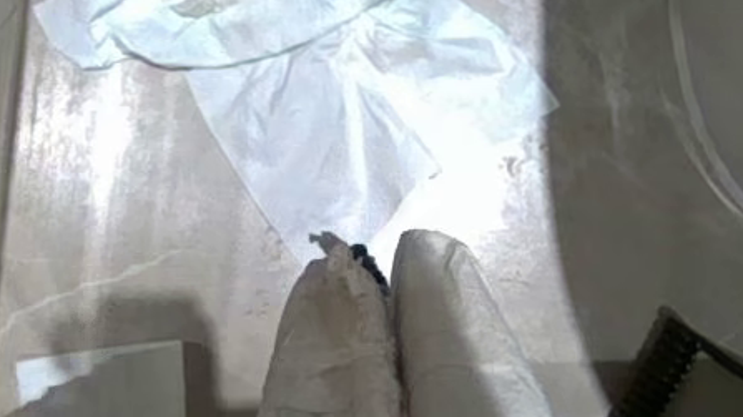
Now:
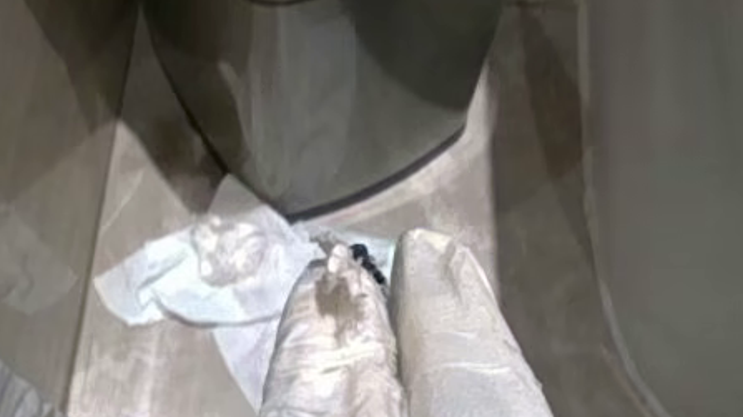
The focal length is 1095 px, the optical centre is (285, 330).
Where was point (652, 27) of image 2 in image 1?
out of view
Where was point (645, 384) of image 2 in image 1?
[713, 147]
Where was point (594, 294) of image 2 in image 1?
[661, 30]
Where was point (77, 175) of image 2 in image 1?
out of view
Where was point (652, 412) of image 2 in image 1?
[717, 181]
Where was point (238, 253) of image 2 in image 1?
out of view
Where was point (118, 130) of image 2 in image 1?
out of view
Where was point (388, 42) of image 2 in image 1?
out of view
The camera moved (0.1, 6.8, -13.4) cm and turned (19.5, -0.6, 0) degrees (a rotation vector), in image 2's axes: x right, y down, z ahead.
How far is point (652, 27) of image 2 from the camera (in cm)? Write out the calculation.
In image 1: out of view, so can't triangulate
Depth by eye ≈ 67.7 cm
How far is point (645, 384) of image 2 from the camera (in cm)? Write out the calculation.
In image 1: (713, 147)
Lens distortion: small
With the camera's turn undone = (713, 147) rotated by (-19.5, 0.6, 0) degrees = (727, 523)
Shift in y = 523 - 384 = 139 px
Pixels from centre = 523 - 330 = 193 px
Depth = (focal length × move down - pixels from centre × move ahead) / shift = (1095 × 6.8 - 193 × (-13.4)) / 139 = (7446 - (-2586.2)) / 139 = 10032.2 / 139 = 72.2 cm
